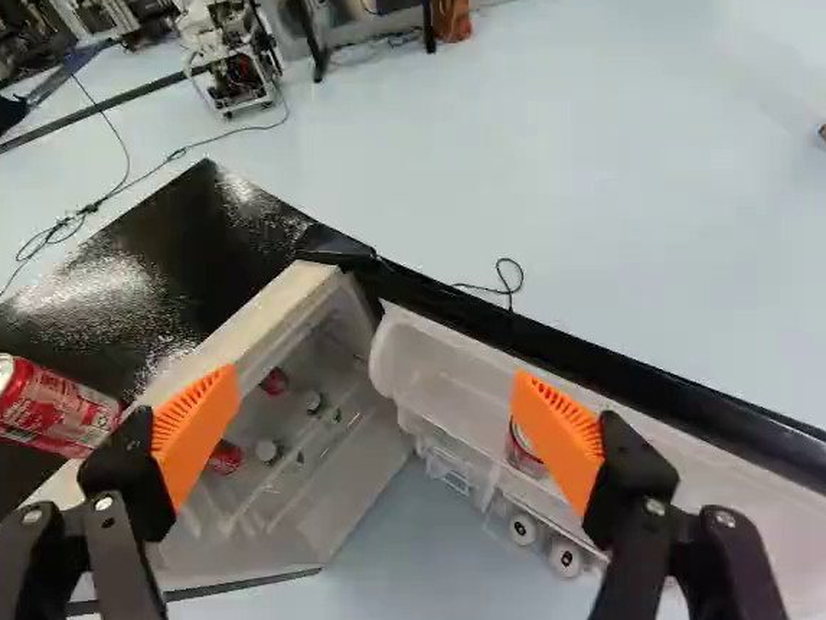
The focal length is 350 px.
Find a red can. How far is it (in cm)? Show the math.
Position in the image: (45, 407)
Opposite edges: (24, 445), (45, 368)
Span in the image = sqrt((45 - 24)**2 + (445 - 368)**2) = 80 px
Real span ~ 5.8 cm
Distance = focal length * real span / span in the image = 350 * 5.8 / 80 = 25.4 cm
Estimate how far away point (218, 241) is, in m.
0.442
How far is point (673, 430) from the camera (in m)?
0.239
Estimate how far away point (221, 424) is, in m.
0.160
